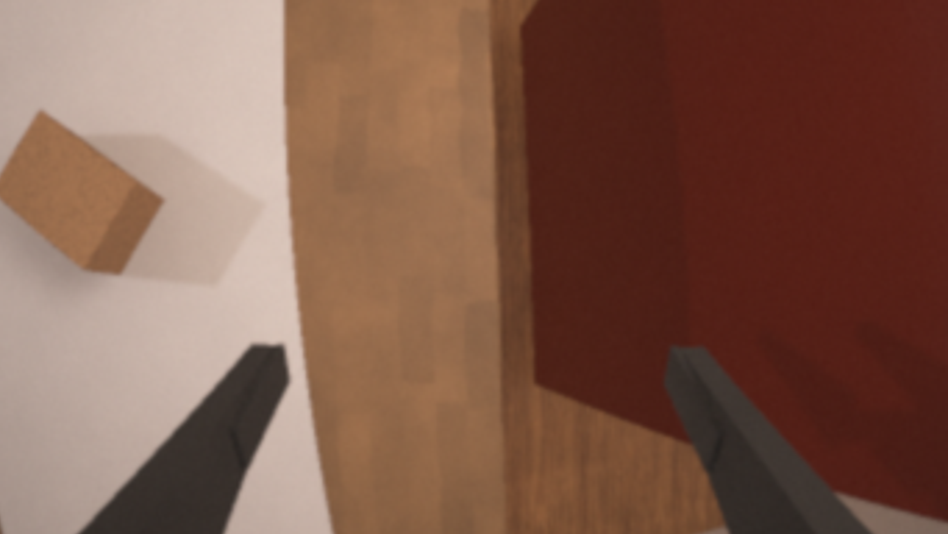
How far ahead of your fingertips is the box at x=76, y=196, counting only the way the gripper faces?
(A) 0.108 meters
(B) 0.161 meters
A
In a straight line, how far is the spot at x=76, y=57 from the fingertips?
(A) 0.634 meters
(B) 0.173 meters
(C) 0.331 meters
C
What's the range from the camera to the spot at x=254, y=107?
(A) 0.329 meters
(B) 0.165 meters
A
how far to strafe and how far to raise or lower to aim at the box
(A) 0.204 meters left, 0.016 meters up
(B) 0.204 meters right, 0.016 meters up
A
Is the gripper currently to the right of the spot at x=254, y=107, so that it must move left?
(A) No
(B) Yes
B
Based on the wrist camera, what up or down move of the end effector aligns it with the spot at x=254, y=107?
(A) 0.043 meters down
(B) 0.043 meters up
B
